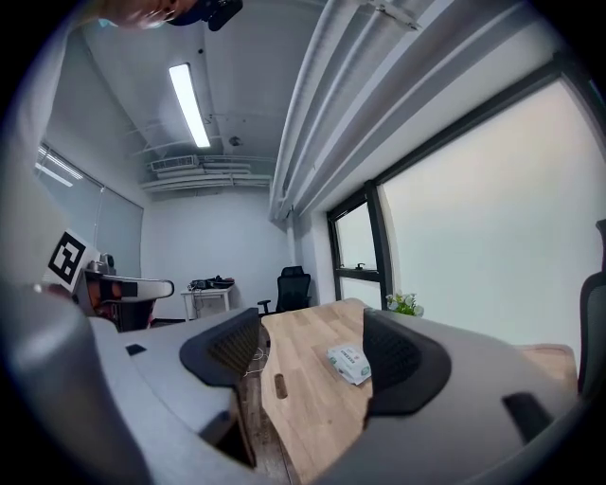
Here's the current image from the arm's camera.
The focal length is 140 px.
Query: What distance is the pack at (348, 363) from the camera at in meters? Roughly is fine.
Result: 0.4 metres
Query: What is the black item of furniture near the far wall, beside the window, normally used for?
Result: Sitting at a desk
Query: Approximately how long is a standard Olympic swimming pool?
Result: 50 metres
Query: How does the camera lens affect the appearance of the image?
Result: The image has strong wide-angle distortion, with curved lines and dark corners.
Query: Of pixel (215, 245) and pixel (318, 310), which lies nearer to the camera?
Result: pixel (318, 310)
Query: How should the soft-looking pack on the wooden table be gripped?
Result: It should be gripped gently across its sides so that the packaging is not crushed.
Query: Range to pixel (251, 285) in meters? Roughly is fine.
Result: 2.6 metres
